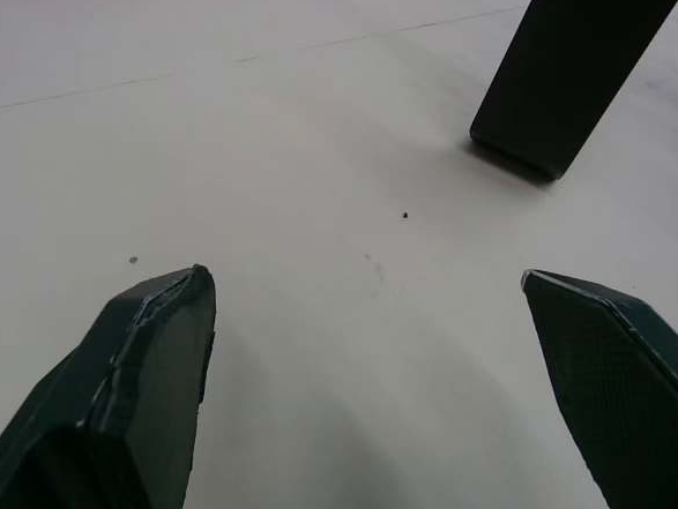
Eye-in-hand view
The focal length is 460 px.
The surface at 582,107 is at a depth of 19.4 centimeters.
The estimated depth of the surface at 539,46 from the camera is 19.0 centimeters.
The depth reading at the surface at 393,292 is 15.8 centimeters.
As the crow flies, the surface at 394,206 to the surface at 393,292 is 5.0 centimeters.
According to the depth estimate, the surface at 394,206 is 19.5 centimeters from the camera.
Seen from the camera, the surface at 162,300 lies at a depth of 7.3 centimeters.
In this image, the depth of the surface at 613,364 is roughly 7.0 centimeters.
